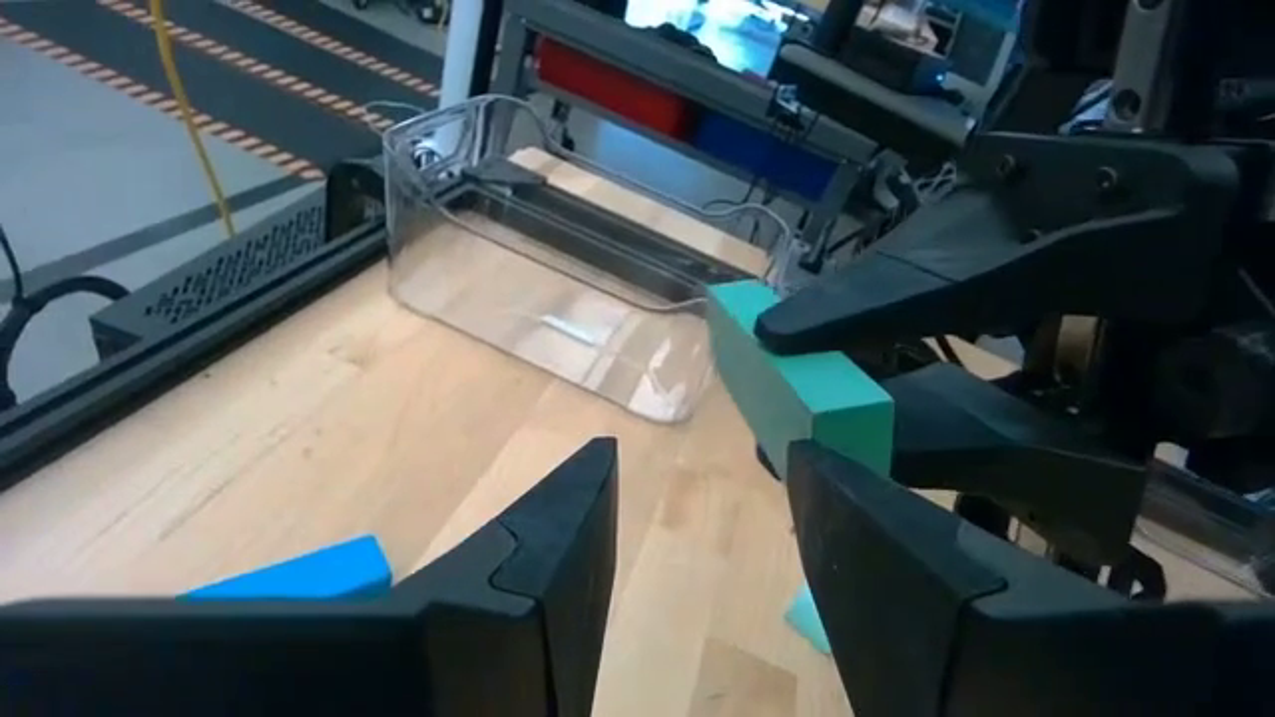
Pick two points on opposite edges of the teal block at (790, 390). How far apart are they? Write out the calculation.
Actual size ≈ 2.2 cm
Edge pixels: (753, 432), (825, 352)
Size in pixels = √((825 - 753)² + (432 - 352)²) = 108 px
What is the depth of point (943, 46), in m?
0.918
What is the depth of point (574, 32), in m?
2.159
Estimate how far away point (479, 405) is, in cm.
39.0
